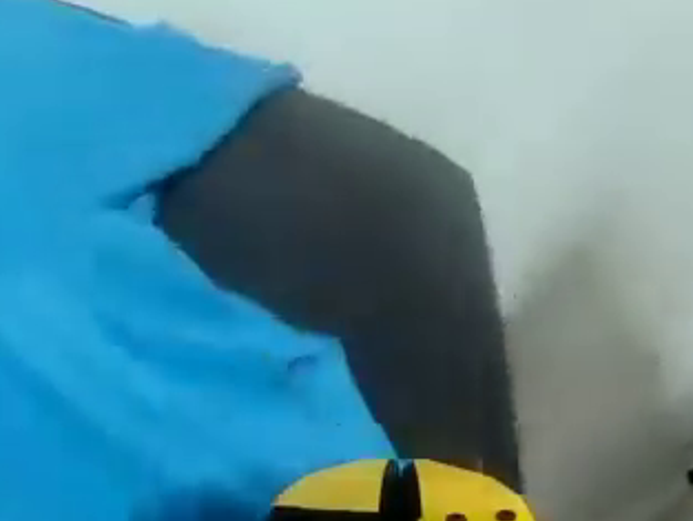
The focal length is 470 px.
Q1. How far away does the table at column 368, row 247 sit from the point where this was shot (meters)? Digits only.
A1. 0.315

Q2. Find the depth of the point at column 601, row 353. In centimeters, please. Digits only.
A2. 70.8

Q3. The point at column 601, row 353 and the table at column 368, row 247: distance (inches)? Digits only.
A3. 23.6

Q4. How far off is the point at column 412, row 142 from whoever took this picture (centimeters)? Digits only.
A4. 56.1

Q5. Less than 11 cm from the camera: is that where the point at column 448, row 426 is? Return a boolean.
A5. false

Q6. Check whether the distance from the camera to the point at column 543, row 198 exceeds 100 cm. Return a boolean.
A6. false

